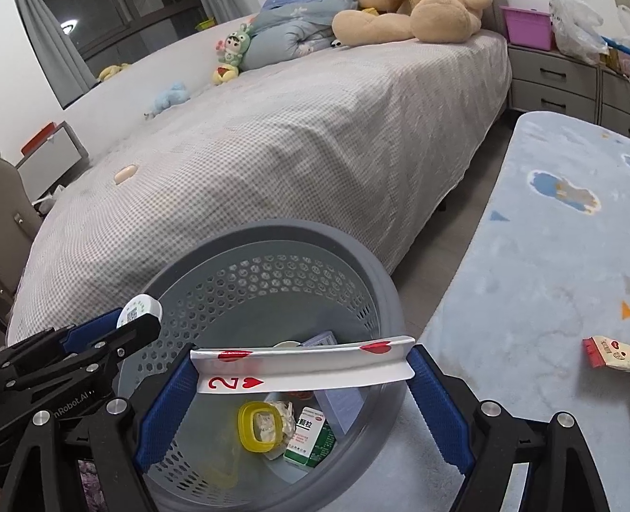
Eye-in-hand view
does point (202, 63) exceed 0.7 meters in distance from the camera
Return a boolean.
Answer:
true
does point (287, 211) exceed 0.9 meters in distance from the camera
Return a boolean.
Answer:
false
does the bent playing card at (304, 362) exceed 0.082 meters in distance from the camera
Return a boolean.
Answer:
true
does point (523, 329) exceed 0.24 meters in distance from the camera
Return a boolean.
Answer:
false
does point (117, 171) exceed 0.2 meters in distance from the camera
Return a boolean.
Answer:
true
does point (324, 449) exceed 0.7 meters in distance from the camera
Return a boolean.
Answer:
false
